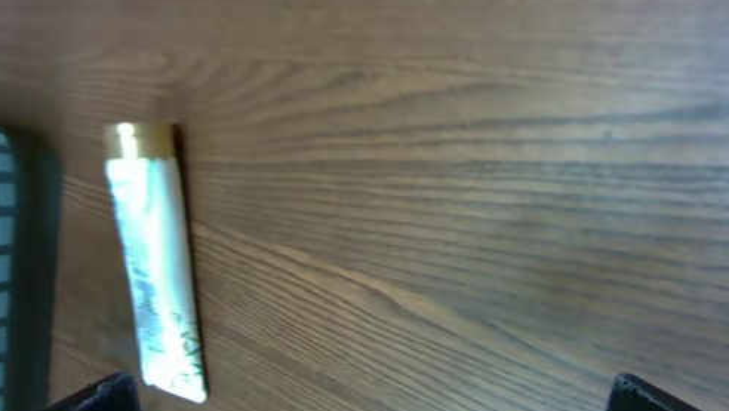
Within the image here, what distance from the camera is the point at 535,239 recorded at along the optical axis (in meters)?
0.235

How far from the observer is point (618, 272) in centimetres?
21.5

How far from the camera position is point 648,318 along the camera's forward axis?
20.9 centimetres

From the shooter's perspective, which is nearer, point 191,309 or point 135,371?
point 191,309

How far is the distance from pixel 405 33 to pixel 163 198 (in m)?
0.207

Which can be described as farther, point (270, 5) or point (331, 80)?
point (270, 5)

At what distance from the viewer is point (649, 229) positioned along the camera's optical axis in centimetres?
20.8

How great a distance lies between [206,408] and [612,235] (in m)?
0.318

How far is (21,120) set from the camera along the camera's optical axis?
520mm

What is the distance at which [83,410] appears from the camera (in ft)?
0.251

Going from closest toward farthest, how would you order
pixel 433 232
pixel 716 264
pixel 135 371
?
1. pixel 716 264
2. pixel 433 232
3. pixel 135 371

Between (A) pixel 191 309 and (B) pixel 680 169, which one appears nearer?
(B) pixel 680 169

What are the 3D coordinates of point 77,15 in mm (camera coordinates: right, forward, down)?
(-266, 453, -176)

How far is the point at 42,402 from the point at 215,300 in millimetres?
313

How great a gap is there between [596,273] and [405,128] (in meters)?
0.124

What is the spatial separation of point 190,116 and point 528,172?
25.7cm

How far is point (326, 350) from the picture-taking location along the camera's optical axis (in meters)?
0.306

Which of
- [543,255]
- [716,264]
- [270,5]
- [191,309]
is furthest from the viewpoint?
[191,309]

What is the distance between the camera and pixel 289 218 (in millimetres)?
320

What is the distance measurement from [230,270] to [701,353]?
286 mm

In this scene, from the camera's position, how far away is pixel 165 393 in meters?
0.399

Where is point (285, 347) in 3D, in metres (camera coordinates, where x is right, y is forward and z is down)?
(-0.054, 0.325, 0.097)

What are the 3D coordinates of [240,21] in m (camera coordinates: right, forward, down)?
(-0.086, 0.340, -0.128)
